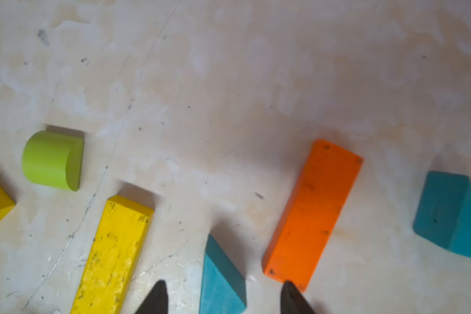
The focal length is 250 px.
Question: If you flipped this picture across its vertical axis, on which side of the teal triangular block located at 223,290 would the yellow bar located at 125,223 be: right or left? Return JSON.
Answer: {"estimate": "right"}

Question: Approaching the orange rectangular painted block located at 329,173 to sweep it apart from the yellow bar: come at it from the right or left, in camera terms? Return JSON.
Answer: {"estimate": "left"}

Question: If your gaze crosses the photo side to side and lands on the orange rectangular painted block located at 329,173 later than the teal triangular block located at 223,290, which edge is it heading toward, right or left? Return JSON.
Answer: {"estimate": "right"}

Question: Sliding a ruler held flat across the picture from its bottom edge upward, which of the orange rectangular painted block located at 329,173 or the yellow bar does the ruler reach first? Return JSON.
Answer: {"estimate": "the yellow bar"}

